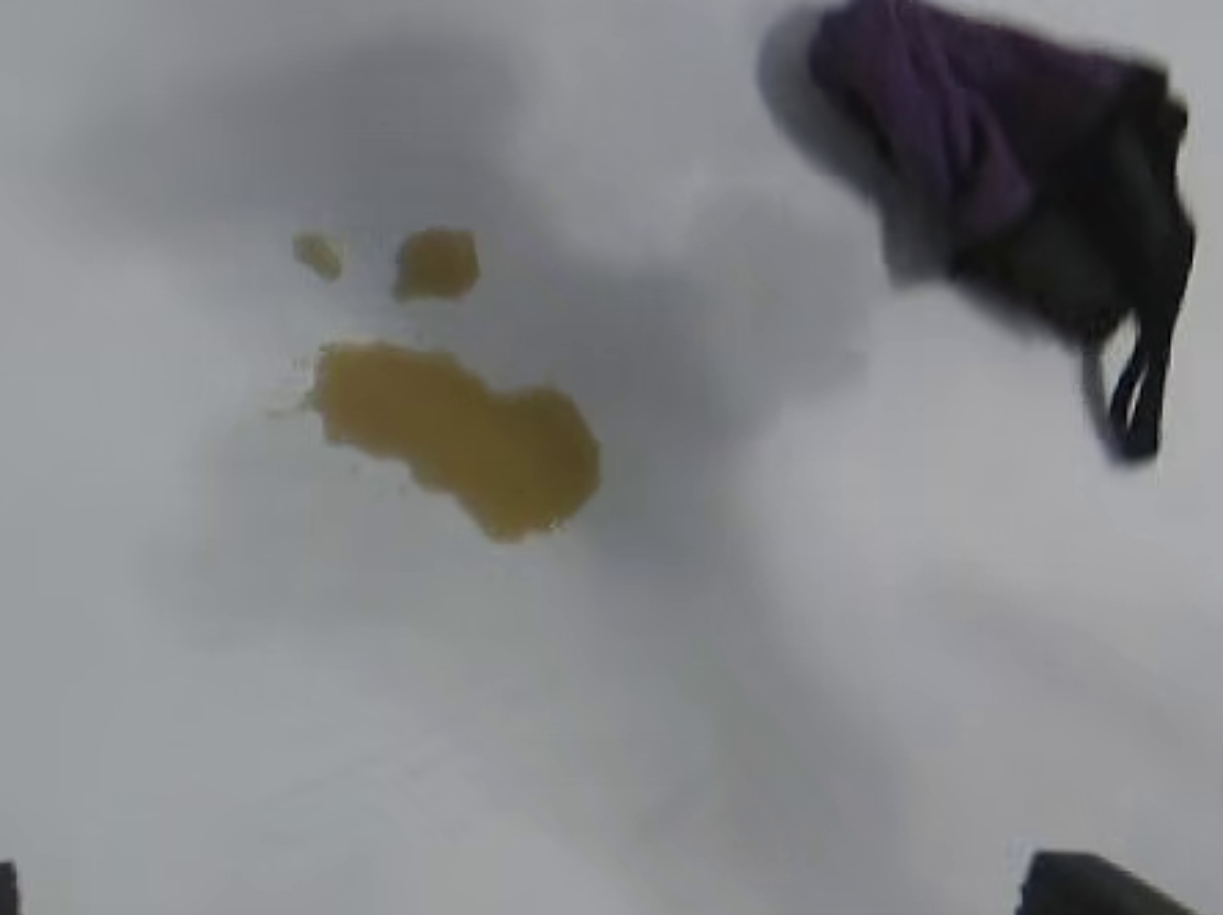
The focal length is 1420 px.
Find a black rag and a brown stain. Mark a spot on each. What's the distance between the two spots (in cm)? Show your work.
Black rag: pixel (1026, 166), depth ≈ 36.3 cm
Brown stain: pixel (457, 438), depth ≈ 34.7 cm
Gap across the image ≈ 16.0 cm
Depth gap = 36.3 − 34.7 = 1.6 cm
Straight-line distance = √(gap across the image² + depth gap²) = √(16.0² + 1.6²) = 16.1 cm
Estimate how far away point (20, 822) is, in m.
0.308
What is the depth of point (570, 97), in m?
0.361
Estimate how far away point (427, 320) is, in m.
0.347
